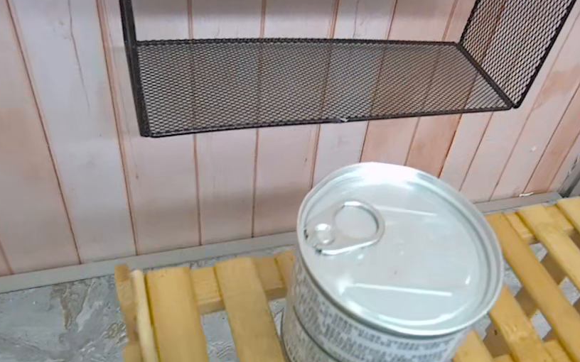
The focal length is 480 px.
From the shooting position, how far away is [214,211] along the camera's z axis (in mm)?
596

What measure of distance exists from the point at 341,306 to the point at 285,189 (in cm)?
46.2

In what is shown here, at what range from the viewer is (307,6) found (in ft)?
1.568

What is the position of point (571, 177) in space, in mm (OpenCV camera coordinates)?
(470, -3, 764)

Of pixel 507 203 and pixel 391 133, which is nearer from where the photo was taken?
pixel 391 133

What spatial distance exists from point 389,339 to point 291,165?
0.450 m

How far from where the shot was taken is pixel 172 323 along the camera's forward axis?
7.97 inches

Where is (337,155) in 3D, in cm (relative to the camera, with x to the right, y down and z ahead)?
(6.1, -2.7, 60.0)

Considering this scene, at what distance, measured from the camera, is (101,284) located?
54.1 centimetres

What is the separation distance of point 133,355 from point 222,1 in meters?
0.340

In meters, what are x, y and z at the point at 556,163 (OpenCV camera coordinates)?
(0.428, -0.024, 0.740)

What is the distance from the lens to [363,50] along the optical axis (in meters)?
0.466

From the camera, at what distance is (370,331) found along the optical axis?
0.145m

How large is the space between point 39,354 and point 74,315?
0.048m

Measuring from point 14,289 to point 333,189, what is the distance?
49.4cm

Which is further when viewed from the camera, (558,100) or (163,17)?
(558,100)

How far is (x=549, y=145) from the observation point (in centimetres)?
70.7

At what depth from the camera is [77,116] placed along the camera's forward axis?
0.482 metres

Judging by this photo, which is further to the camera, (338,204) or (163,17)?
(163,17)

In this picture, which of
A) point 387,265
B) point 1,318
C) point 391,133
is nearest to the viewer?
point 387,265

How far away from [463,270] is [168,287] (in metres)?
0.127

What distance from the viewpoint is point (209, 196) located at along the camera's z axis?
22.85 inches

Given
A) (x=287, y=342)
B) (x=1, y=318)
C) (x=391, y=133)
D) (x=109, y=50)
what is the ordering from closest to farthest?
(x=287, y=342), (x=109, y=50), (x=1, y=318), (x=391, y=133)
